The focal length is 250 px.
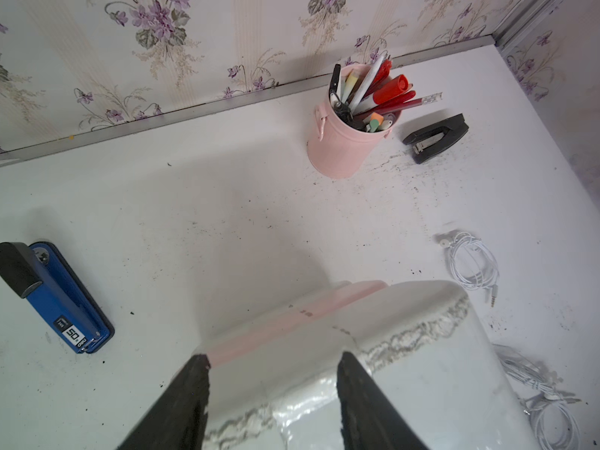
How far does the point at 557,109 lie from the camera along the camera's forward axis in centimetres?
55.9

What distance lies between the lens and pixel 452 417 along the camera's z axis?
12.7cm

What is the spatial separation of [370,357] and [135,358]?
1.023ft

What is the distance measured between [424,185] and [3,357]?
2.035 ft

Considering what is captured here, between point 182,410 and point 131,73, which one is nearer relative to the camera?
point 182,410

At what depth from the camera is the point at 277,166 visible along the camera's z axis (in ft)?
1.296

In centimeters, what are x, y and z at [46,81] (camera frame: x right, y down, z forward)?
(-32.0, -16.9, 28.4)

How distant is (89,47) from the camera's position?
0.275m

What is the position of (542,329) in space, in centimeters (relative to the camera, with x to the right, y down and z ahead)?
(35.2, 14.4, 41.2)

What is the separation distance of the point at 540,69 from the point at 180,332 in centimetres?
80.6

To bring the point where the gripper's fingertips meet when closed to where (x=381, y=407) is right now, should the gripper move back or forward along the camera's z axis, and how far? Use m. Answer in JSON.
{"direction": "back", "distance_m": 0.025}

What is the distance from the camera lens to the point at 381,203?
16.27 inches

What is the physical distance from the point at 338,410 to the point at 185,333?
0.264 metres

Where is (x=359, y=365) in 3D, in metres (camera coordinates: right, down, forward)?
(0.020, 0.044, 0.088)

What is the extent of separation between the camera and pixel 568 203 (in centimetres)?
47.7

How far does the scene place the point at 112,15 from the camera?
260 mm

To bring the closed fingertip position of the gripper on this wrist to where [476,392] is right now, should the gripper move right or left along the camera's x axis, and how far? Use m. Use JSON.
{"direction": "right", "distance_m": 0.094}

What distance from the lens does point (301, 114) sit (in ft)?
1.395

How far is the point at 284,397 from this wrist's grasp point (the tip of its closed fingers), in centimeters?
2.9

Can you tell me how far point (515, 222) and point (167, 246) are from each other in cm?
54.6

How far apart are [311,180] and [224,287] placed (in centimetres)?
19.9

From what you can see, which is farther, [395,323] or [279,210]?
[279,210]

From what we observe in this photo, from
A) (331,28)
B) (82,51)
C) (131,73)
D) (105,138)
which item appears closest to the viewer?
(82,51)

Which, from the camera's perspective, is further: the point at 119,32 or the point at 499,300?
the point at 499,300

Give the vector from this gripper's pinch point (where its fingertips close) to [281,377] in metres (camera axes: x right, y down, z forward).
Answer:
(0.001, 0.017, 0.023)

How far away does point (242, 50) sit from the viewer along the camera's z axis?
0.367 metres

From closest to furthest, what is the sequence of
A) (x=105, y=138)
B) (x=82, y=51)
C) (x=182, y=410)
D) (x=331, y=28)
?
(x=182, y=410) → (x=82, y=51) → (x=105, y=138) → (x=331, y=28)
